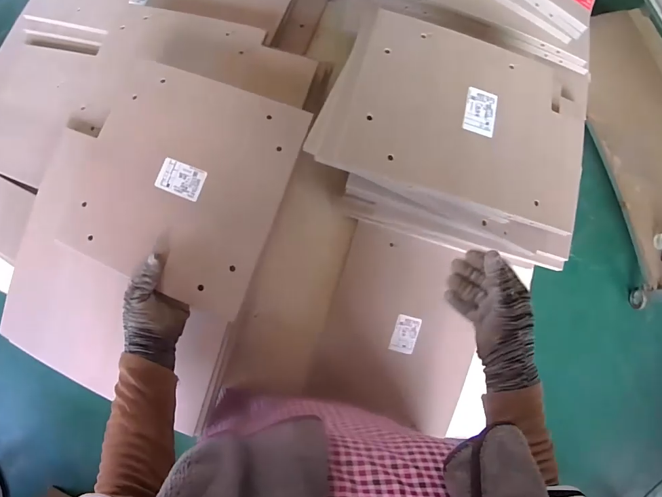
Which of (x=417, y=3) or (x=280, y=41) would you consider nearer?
(x=417, y=3)

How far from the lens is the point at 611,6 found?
51.61 inches

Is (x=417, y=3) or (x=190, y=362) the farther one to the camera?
(x=417, y=3)

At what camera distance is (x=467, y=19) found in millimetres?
588

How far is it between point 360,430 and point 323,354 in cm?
31.5

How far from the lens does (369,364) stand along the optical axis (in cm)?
65.4

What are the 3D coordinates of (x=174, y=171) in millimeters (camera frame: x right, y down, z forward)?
(-195, -93, 490)

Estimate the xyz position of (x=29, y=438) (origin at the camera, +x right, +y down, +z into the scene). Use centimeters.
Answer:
(-119.3, 83.7, 124.5)

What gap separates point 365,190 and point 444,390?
0.37 meters

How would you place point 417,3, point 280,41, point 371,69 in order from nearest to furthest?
point 371,69 → point 417,3 → point 280,41

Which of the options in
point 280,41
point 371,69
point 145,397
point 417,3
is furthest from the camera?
point 280,41

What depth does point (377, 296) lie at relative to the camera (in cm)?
66.6

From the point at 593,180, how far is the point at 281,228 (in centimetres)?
136.3

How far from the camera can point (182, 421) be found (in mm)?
454

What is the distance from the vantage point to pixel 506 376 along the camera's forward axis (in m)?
0.40

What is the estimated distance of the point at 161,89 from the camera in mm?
498

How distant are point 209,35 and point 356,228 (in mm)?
391

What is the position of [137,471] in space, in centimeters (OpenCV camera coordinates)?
(-19.5, 24.2, 35.9)

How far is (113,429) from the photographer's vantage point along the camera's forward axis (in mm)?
386

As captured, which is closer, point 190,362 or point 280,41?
point 190,362

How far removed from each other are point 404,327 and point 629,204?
1234 millimetres

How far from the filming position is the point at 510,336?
403 mm

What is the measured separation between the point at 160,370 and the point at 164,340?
1.65 inches
